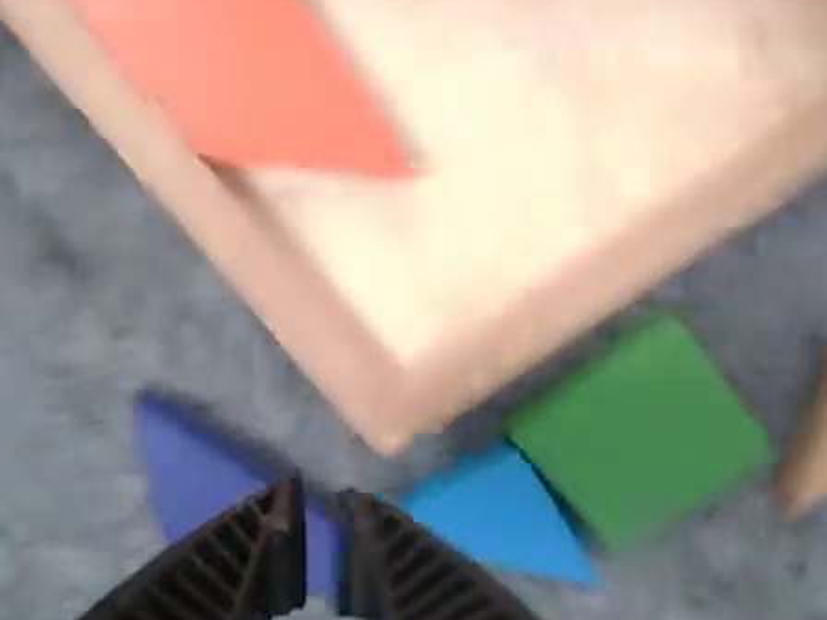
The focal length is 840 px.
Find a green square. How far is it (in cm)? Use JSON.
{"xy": [643, 434], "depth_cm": 15.6}
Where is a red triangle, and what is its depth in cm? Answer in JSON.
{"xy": [196, 19], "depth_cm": 12.8}
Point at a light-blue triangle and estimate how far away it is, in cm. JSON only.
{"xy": [488, 504], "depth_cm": 16.0}
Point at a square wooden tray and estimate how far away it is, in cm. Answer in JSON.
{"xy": [606, 115], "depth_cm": 14.1}
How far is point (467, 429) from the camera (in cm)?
16.4
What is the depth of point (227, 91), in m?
0.13
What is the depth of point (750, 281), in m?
0.15
